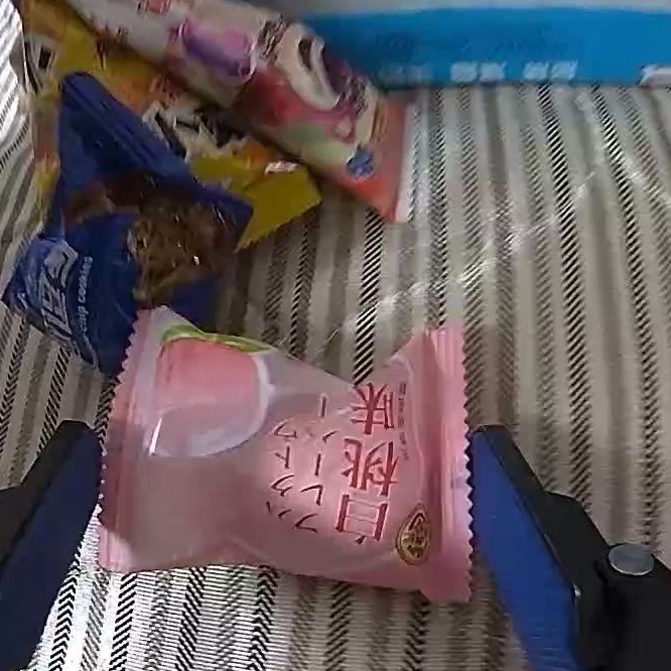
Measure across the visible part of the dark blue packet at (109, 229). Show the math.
Physical size ≈ 4.3 cm
Opposite edges: (50, 207), (217, 269)
Apparent size = √((217 − 50)² + (269 − 207)²) = 178 px
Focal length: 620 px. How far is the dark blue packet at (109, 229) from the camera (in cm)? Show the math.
Distance from the camera = focal length × physical size / apparent size = 620 × 4.3 / 178 = 15.0 cm
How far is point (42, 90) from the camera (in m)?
0.135
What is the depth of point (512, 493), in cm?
8.9
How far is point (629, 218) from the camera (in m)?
0.134
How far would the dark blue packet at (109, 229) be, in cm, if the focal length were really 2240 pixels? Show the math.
Distance from the camera = focal length × physical size / apparent size = 2240 × 4.3 / 178 = 54.1 cm
